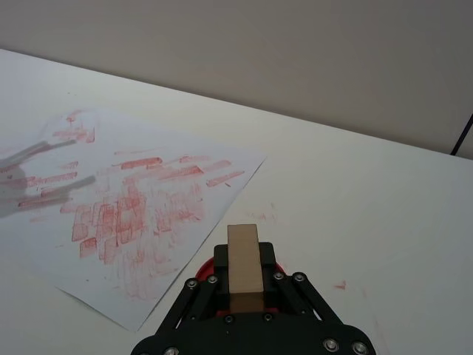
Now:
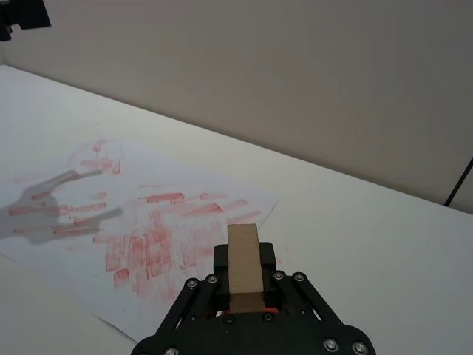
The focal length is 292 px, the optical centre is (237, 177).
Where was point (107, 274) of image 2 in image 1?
[73, 243]
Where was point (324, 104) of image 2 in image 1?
[312, 51]
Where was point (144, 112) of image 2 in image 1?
[124, 80]
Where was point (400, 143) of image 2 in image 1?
[399, 88]
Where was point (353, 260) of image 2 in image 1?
[347, 216]
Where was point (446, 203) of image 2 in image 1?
[453, 152]
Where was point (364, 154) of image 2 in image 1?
[360, 104]
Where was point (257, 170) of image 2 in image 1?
[243, 130]
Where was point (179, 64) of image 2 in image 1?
[154, 22]
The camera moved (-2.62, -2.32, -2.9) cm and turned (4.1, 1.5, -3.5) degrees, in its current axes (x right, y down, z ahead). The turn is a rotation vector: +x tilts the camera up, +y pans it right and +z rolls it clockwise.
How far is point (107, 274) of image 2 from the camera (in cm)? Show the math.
Same point in image 1: (73, 243)
Lens distortion: small
With the camera's turn undone = (73, 243) rotated by (-4.1, -1.5, 3.5) degrees = (55, 256)
Parallax in x = 55 - 107 = -52 px
Pixels from centre = 55 - 237 = -182 px
Depth = (focal length * move right - pixels from centre * move ahead) / parallax = (292 * (-2.62) - (-182) * (-2.9)) / (-52) = (-765.04 - 527.8) / (-52) = -1292.84 / (-52) = 24.9 cm
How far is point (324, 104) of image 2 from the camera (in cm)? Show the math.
Same point in image 1: (312, 51)
Lens distortion: small
With the camera's turn undone = (312, 51) rotated by (-4.1, -1.5, 3.5) degrees = (309, 80)
Parallax in y = 80 - 104 = -24 px
Pixels from centre = 80 - 177 = -97 px
Depth = (focal length * move down - pixels from centre * move ahead) / parallax = (292 * (-2.32) - (-97) * (-2.9)) / (-24) = (-677.44 - 281.3) / (-24) = -958.74 / (-24) = 39.9 cm
